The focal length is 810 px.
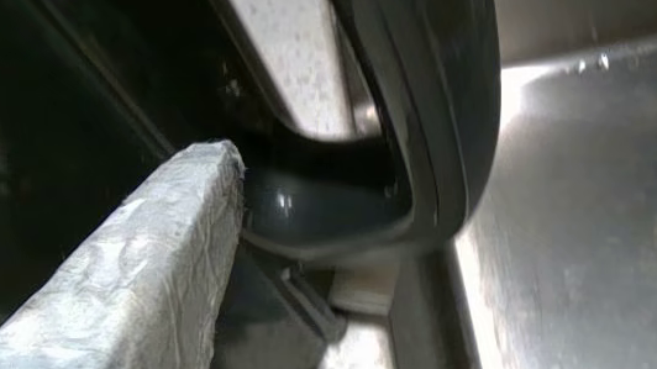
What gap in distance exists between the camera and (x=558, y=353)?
464 mm

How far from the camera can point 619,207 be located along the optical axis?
1.629ft

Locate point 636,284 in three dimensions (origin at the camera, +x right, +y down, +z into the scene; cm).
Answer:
(18.9, 6.2, 47.2)

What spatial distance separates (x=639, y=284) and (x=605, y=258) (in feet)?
0.085

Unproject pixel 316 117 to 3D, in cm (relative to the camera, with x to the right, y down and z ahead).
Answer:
(-0.3, -2.6, 32.4)

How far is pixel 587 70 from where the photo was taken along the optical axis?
54.4cm

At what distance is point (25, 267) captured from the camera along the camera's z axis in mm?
156

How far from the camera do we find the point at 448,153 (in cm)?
13.7

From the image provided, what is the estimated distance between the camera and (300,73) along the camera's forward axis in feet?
1.098

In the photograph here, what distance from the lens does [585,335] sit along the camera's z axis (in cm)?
46.5

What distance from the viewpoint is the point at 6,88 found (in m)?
0.132

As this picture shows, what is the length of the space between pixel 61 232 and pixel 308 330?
0.101 m

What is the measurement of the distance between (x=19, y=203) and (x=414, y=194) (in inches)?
2.68

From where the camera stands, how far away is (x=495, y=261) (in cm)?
49.7

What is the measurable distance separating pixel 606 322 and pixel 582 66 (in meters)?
0.185

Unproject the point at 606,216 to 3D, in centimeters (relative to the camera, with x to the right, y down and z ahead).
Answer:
(17.8, 2.0, 49.6)
